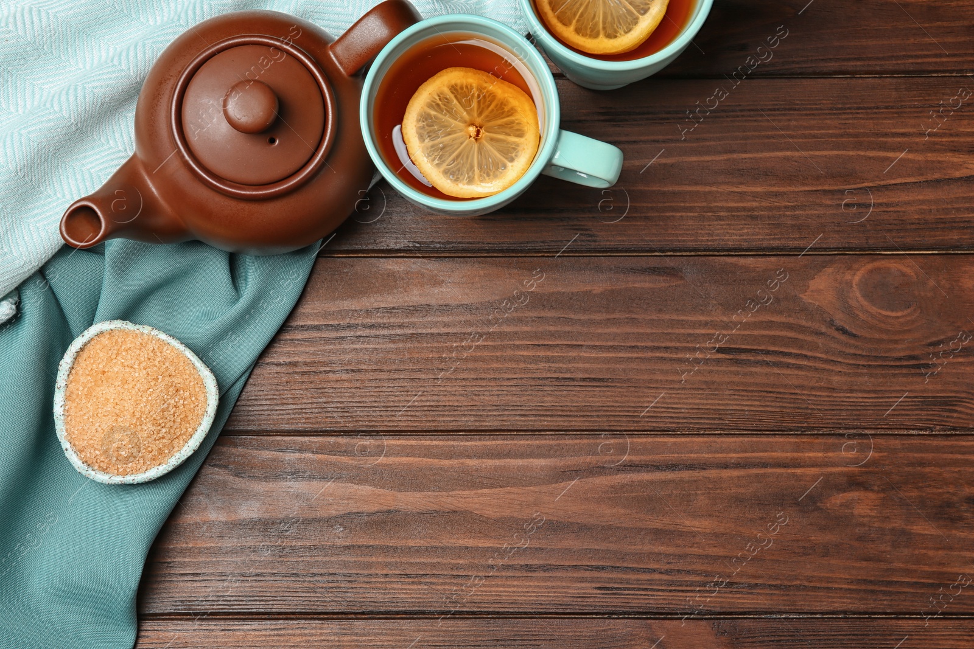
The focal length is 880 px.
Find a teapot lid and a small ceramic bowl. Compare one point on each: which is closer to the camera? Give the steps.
Teapot lid: pixel (252, 116), depth ≈ 36.3 cm
Small ceramic bowl: pixel (171, 460), depth ≈ 43.8 cm
Comparison: 36.3 < 43.8
Answer: teapot lid
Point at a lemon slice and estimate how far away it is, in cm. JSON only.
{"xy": [470, 132], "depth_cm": 40.3}
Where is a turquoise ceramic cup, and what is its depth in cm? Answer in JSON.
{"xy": [545, 98], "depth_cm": 39.2}
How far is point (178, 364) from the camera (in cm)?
44.0
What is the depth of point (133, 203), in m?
0.39
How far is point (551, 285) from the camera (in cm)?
46.9
